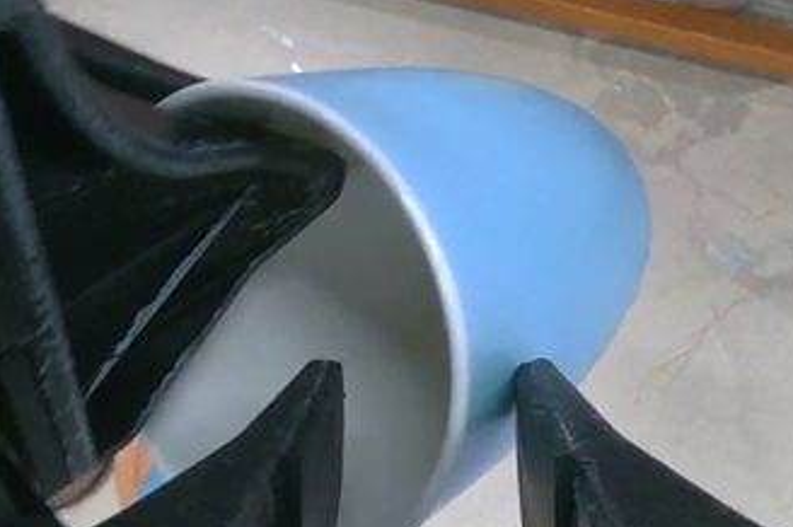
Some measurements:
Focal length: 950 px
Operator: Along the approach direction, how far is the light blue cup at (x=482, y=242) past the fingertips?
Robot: 1.1 cm.
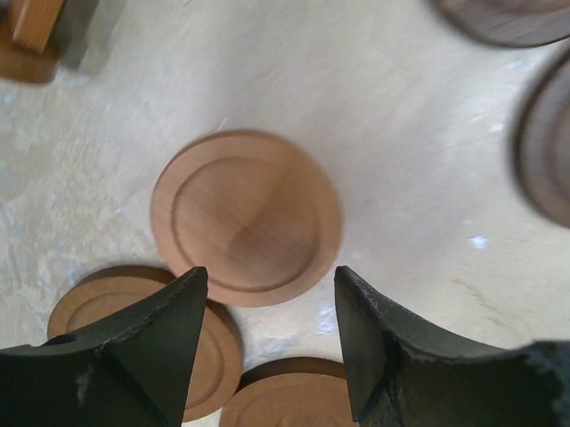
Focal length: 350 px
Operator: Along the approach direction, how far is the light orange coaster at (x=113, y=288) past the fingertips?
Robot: 1.0 cm.
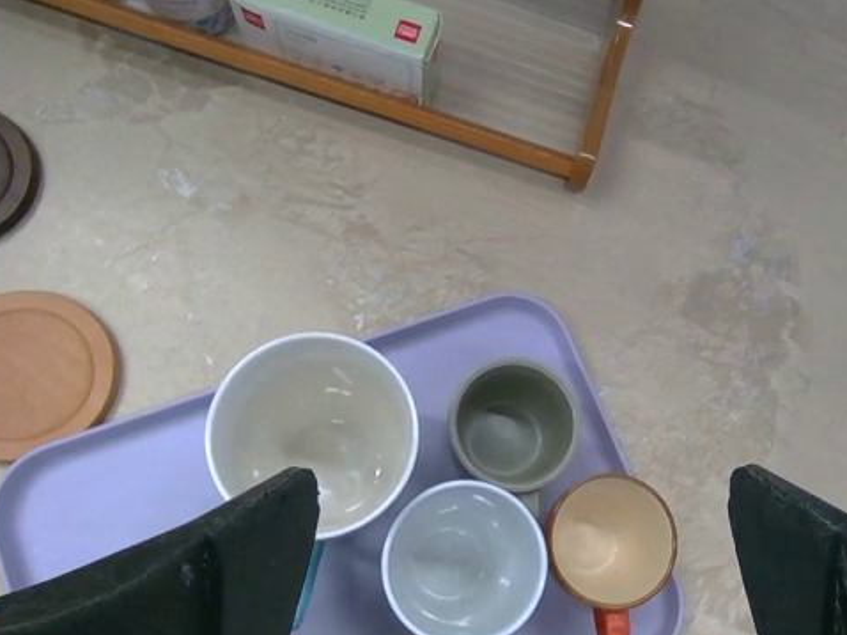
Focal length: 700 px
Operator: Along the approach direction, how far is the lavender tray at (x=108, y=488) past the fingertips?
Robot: 10.5 cm.
